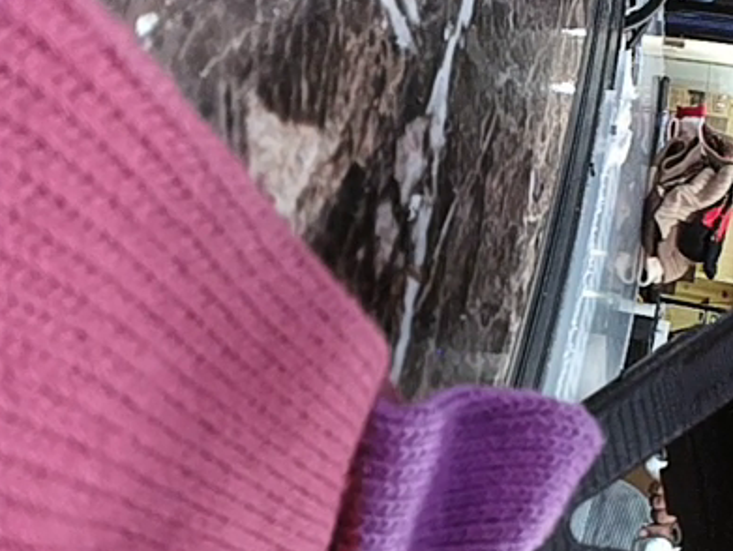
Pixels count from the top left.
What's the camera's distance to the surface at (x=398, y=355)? 10.6 centimeters
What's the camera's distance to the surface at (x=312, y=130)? 7.5 centimeters
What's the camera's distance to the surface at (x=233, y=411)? 5.4 centimeters
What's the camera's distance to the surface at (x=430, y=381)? 12.2 centimeters
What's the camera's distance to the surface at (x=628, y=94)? 34.1 centimeters
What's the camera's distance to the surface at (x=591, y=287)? 28.6 centimeters
